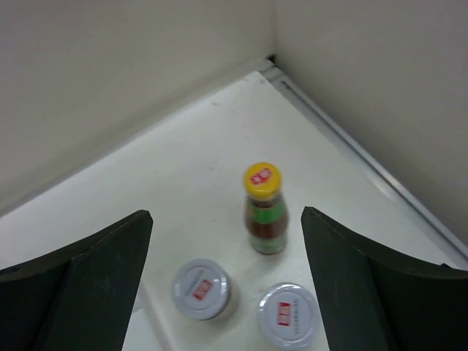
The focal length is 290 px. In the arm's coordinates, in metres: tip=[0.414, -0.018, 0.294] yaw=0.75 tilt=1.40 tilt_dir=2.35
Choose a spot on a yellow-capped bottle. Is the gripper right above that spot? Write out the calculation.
Yellow-capped bottle: at (267, 219)
Where the gripper would land: (266, 293)
Offset right in the picture ≈ 0.015 m
Offset up in the picture ≈ 0.049 m
Picture right, in the arm's axes = (cos(yaw), sin(yaw)) = (cos(0.75), sin(0.75)) = (0.732, 0.682)
Picture up, in the arm's axes = (-sin(yaw), cos(yaw)) = (-0.682, 0.732)
Move = offset right × picture right + offset up × picture up = 0.015 × (0.732, 0.682) + 0.049 × (-0.682, 0.732) = (-0.022, 0.046) m
Target = tip + move = (0.414, -0.018) + (-0.022, 0.046) = (0.392, 0.028) m
Length of the move = √((-0.022)² + 0.046²) = 0.051 m
Lined up (within 0.02 m)? 0.051 ≥ 0.02, so no
